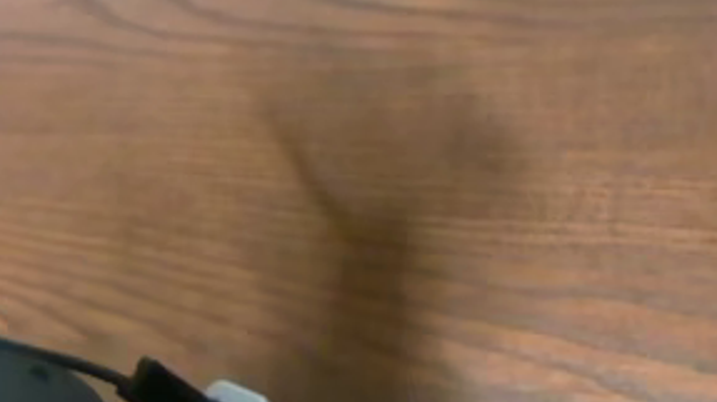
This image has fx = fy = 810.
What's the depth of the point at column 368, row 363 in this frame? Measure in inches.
17.8 inches.
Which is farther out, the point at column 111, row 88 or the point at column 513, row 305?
The point at column 111, row 88.
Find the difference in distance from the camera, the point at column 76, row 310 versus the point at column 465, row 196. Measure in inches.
5.1 inches.
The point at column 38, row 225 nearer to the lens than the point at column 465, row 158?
No.
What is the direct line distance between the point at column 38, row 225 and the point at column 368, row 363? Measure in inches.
11.3 inches.
